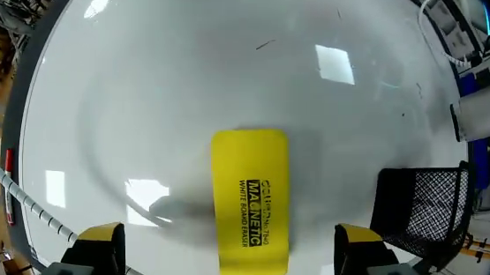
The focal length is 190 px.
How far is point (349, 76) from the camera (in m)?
0.15
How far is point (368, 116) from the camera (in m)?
0.15
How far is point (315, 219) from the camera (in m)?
0.14
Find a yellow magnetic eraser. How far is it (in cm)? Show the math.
Location: (249, 158)
Endpoints: (214, 206), (288, 206)
Apparent size = 288 - 214 = 74 px
Physical size: about 4.7 cm
Distance = focal length * physical size / apparent size = 190 * 4.7 / 74 = 12.1 cm
